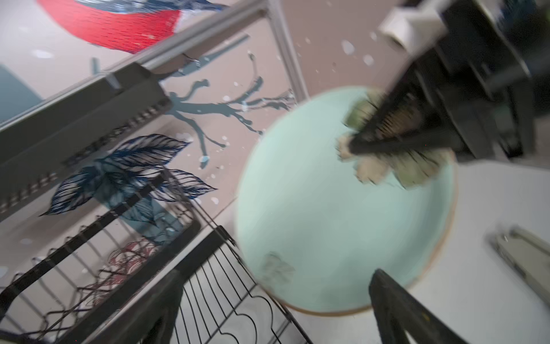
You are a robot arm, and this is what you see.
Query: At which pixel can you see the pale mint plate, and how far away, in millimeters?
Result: (327, 202), 180 millimetres
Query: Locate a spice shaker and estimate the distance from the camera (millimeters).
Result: no spice shaker in view
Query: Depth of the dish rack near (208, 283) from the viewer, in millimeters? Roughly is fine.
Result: around 418 millimetres
